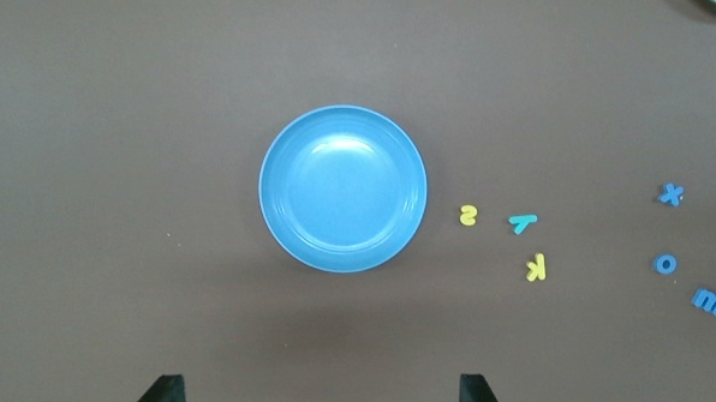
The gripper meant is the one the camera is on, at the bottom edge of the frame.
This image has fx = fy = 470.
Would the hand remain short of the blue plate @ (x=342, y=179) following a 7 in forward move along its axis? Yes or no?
yes
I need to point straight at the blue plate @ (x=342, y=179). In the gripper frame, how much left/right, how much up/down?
left 0.1 in, up 2.5 in
